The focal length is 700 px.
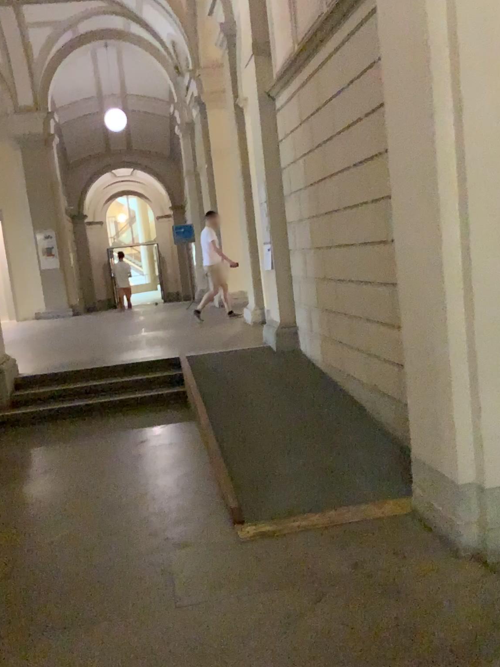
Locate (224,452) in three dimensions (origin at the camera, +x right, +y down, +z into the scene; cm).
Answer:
(-17, 81, 473)

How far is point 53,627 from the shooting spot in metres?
2.92

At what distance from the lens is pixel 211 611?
2927 mm

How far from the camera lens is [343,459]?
14.9 ft

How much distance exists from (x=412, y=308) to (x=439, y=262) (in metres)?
0.42

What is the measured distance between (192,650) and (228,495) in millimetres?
1544

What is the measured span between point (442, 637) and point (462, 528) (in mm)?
739

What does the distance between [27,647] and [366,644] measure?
53.0 inches

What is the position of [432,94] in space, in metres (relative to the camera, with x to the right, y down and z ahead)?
(0.77, -1.01, 2.98)

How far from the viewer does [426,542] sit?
3.38 m

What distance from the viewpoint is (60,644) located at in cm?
279

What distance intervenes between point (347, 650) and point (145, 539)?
5.06 feet

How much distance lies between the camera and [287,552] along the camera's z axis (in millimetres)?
3432

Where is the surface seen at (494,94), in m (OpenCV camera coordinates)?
(1.01, -0.99, 2.92)

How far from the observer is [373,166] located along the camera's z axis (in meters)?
4.75

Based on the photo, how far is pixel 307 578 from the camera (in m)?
3.14

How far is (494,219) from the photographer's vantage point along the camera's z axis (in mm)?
2997
